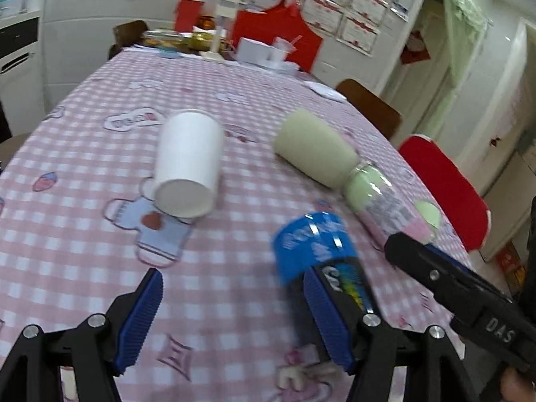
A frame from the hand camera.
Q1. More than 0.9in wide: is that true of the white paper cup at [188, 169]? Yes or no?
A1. yes

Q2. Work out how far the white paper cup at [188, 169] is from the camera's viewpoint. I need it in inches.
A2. 7.6

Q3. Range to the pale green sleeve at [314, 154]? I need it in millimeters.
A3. 296

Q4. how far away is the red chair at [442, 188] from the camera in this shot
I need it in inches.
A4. 23.5

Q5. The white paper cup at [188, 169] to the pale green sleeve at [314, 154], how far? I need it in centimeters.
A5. 17.7

